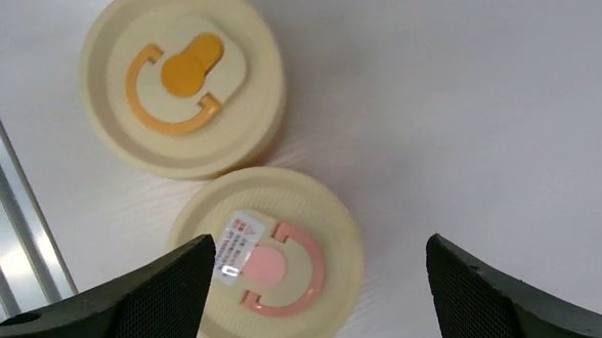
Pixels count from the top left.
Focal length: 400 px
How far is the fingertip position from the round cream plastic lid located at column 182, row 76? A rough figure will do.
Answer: Around 14 centimeters to the round cream plastic lid located at column 182, row 76.
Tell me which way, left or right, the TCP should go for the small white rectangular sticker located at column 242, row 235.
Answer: My answer: left.
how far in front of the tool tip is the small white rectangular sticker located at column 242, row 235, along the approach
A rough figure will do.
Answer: Looks like 5 centimeters.
